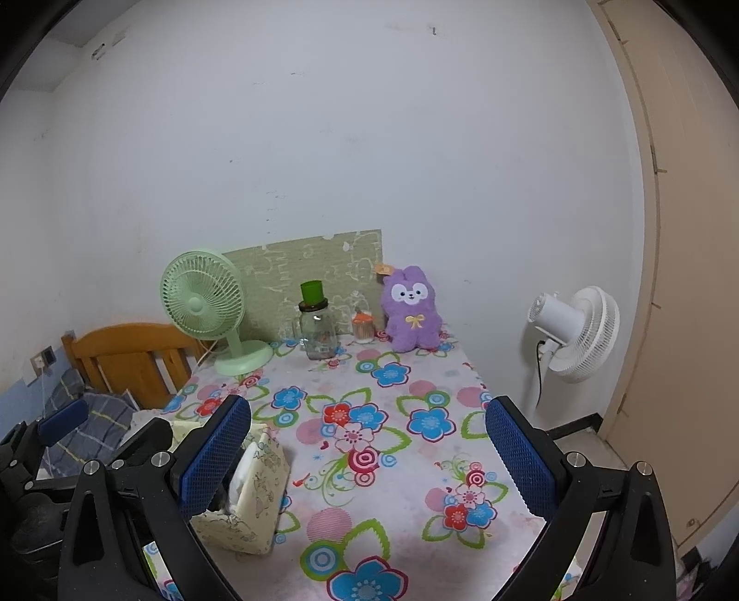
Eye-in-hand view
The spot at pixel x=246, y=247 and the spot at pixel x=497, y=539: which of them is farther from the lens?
the spot at pixel x=246, y=247
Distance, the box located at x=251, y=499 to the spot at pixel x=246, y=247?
66.5 centimeters
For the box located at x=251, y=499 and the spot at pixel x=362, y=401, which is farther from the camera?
the spot at pixel x=362, y=401
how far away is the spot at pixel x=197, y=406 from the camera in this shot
53.8 centimeters
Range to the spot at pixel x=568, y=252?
75.2 centimeters
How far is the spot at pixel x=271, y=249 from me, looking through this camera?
74.1 centimeters
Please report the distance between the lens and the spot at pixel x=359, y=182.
68.4 centimeters
